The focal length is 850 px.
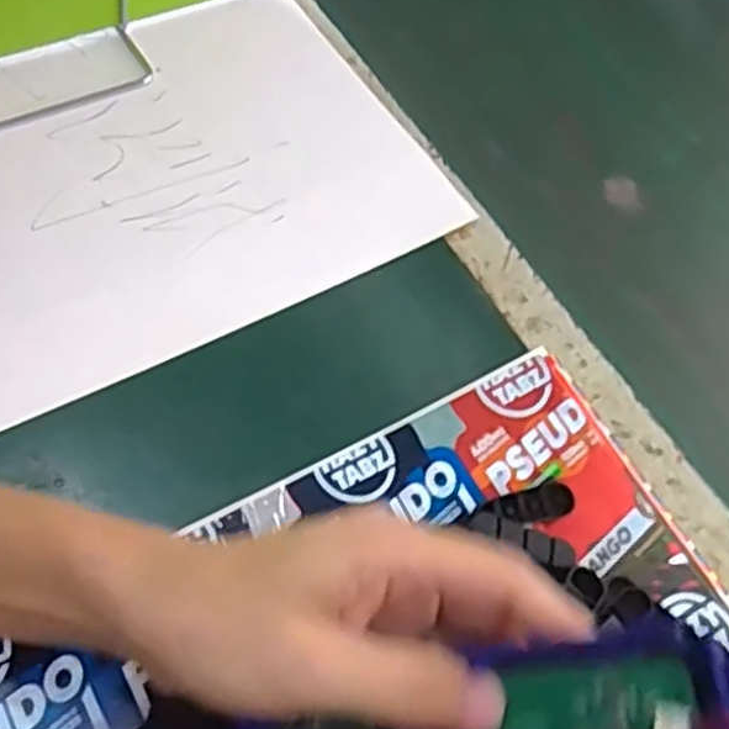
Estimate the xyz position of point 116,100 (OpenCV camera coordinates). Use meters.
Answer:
(-0.153, -0.163, 0.503)

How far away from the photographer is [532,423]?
1.448ft

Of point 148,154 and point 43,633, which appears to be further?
point 148,154

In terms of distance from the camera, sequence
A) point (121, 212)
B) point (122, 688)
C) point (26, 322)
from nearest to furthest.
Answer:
point (122, 688), point (26, 322), point (121, 212)

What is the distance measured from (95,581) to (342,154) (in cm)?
33.4

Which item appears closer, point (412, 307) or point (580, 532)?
point (580, 532)

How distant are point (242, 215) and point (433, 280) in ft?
0.383

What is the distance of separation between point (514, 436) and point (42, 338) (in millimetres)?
243

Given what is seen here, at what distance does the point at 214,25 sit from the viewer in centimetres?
54.2

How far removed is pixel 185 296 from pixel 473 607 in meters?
0.242

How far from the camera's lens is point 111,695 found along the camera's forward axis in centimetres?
33.8

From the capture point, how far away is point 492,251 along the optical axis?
51.1cm

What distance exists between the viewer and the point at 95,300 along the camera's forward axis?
0.431 m

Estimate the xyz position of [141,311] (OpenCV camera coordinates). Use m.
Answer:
(-0.117, -0.028, 0.433)

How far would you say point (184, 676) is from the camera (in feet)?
0.847

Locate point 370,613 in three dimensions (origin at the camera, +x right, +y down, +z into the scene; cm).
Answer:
(0.1, 7.6, 26.4)

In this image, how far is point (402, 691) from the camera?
0.253m

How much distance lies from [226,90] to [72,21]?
0.129m

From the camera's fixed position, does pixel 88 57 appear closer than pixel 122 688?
No

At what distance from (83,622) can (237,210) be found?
0.271 meters

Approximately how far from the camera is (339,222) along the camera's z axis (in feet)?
1.628

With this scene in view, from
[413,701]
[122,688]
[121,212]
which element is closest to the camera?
[413,701]

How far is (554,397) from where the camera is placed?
449 mm
